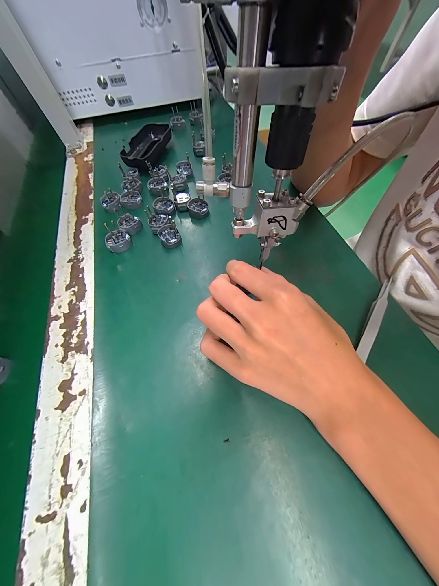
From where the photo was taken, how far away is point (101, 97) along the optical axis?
38.2 cm

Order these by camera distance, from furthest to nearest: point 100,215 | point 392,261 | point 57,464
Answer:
point 100,215 > point 392,261 > point 57,464

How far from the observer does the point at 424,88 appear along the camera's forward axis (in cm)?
17.5

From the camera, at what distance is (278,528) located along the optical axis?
0.123 meters

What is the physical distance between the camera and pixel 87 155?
0.357 meters

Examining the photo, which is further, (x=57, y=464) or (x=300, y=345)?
(x=57, y=464)

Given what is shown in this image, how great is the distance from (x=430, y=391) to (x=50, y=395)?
323 millimetres

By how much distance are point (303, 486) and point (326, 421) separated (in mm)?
50

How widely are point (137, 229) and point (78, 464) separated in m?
0.236

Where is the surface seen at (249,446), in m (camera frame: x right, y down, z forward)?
(0.022, 0.113, 0.143)

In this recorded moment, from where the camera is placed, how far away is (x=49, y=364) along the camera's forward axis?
18.0 centimetres

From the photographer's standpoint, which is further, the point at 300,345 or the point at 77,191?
the point at 77,191

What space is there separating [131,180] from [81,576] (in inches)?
15.10

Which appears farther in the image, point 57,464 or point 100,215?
point 100,215

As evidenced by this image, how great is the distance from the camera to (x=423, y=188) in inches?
7.95

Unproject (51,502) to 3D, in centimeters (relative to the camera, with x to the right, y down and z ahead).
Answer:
(-11.7, 14.6, 13.5)

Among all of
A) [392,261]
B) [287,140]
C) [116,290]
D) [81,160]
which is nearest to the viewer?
[287,140]

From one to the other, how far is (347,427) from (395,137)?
306mm

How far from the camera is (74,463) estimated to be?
0.473 ft

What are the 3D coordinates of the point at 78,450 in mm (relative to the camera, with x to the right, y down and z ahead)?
(-107, 120, 148)

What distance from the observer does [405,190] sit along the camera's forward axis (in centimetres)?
22.5

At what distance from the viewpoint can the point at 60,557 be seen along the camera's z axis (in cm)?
12.3

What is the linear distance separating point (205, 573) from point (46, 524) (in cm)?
10.9
